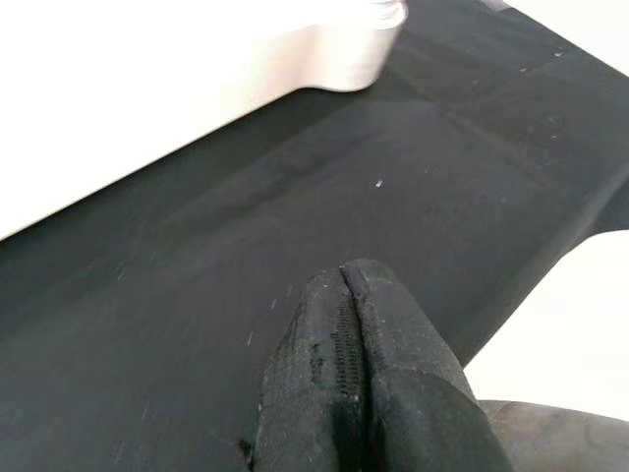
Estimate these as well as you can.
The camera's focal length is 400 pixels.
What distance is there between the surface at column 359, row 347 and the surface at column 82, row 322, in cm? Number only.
13.3
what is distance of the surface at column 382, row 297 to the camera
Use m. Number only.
0.072
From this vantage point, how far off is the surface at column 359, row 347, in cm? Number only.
6.3
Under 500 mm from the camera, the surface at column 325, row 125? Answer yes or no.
yes
